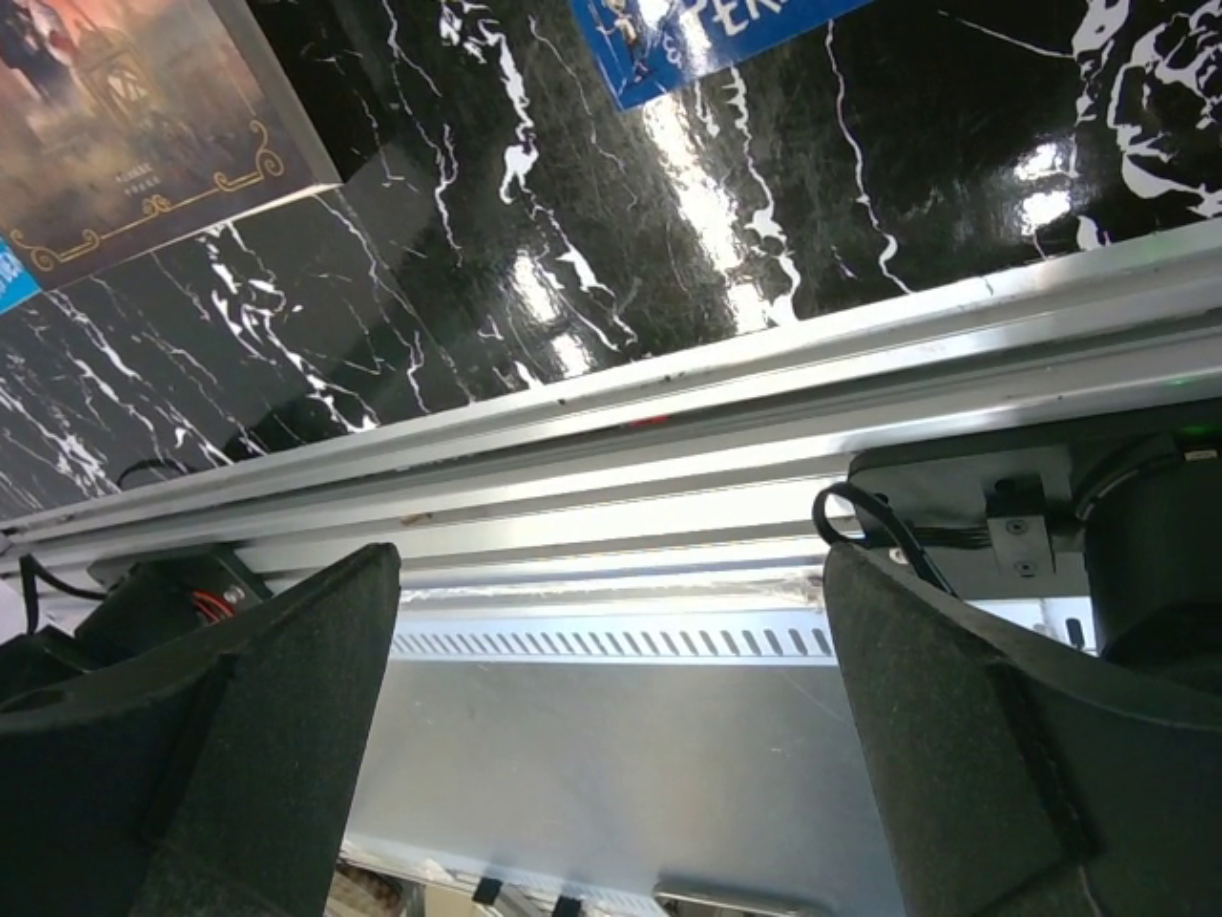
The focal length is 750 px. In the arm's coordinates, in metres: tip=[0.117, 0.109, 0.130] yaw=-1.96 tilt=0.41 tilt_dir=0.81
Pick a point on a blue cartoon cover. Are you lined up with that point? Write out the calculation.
Blue cartoon cover: pixel (655, 46)
Where the gripper would land: (760, 285)
Offset right in the picture ≈ -0.027 m
Offset up in the picture ≈ 0.071 m
Picture right, in the arm's axes = (cos(yaw), sin(yaw)) = (cos(-1.96), sin(-1.96)) = (-0.379, -0.925)
Picture up, in the arm's axes = (-sin(yaw), cos(yaw)) = (0.925, -0.379)
Move = offset right * picture right + offset up * picture up = -0.027 * (-0.379, -0.925) + 0.071 * (0.925, -0.379) = (0.076, -0.002) m
Target = tip + move = (0.117, 0.109) + (0.076, -0.002) = (0.193, 0.107) m
Distance to move = sqrt(0.076^2 + (-0.002)^2) = 0.076 m
Lined up (within 0.02 m)? 0.076 >= 0.02, so no
